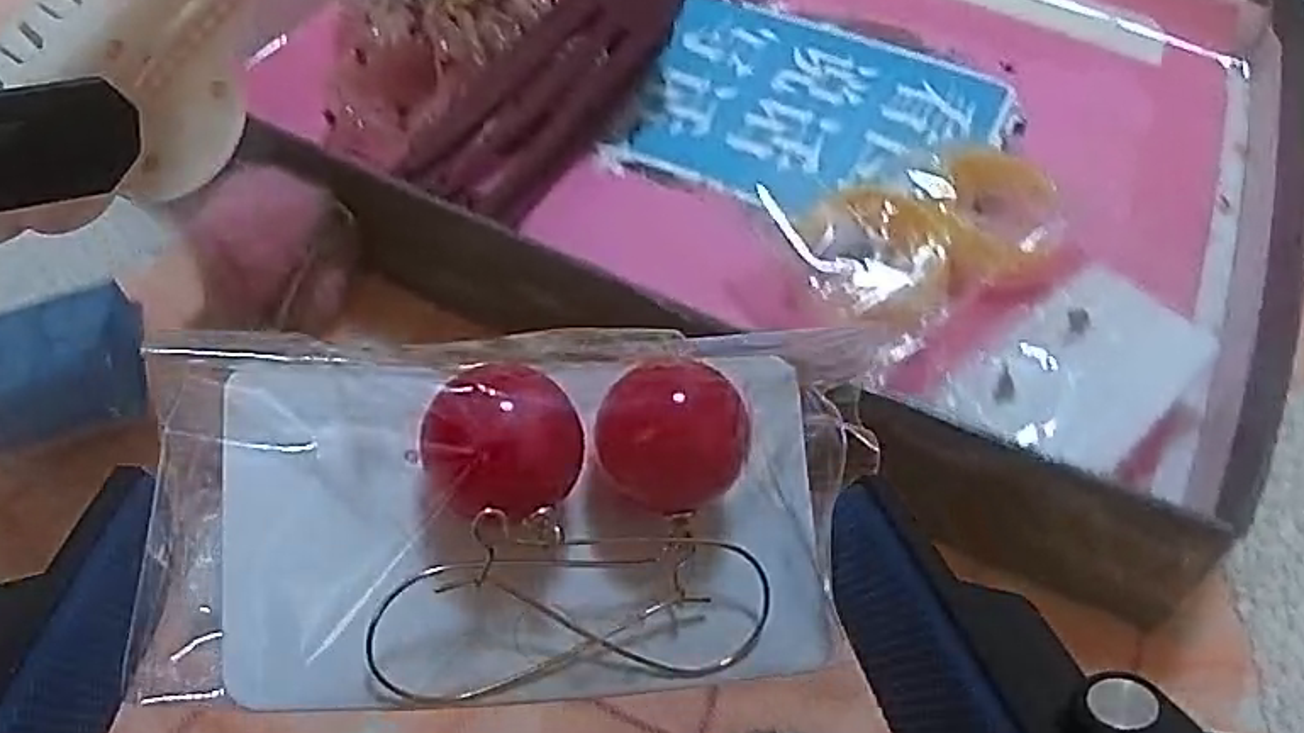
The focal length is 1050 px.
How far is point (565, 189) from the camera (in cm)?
27.1
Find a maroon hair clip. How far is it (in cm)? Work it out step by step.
Pixel: (545, 99)
Endpoints: (509, 46), (601, 143)
Apparent size = √((601 − 509)² + (143 − 46)²) = 134 px
Real size ≈ 3.6 cm
Depth = focal length × real size ÷ apparent size = 1050 × 3.6 ÷ 134 = 28.2 cm
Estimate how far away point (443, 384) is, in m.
0.113
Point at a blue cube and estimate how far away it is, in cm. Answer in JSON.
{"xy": [51, 365], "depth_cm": 20.9}
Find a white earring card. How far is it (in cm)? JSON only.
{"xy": [1053, 370], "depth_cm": 19.6}
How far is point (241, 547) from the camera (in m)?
0.106
